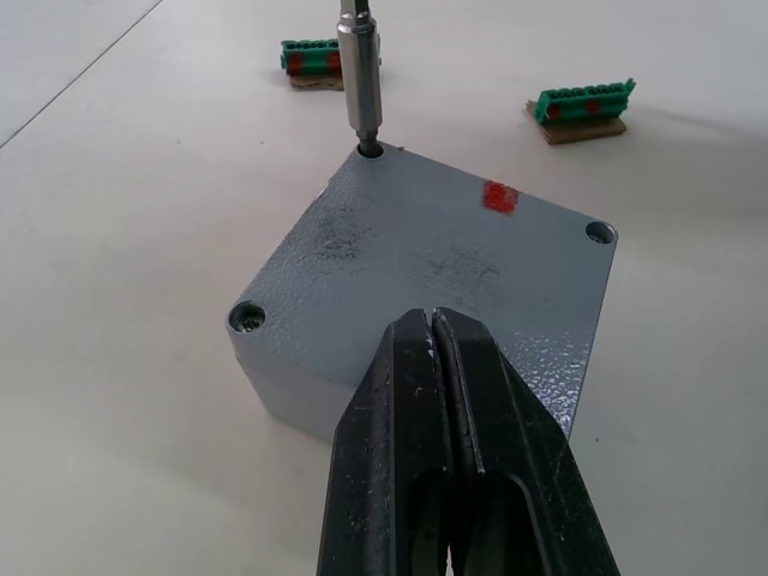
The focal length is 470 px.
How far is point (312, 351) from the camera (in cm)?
10.0
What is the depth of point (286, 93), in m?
0.242
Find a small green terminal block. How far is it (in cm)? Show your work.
Location: (604, 101)
Edge pixels: (533, 110), (627, 97)
Apparent span = √((627 - 533)² + (110 - 97)²) = 95 px
Actual span ≈ 4.7 cm
Distance from the camera = focal length · actual span / apparent span = 470 · 4.7 / 95 = 23.3 cm
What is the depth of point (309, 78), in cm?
24.6
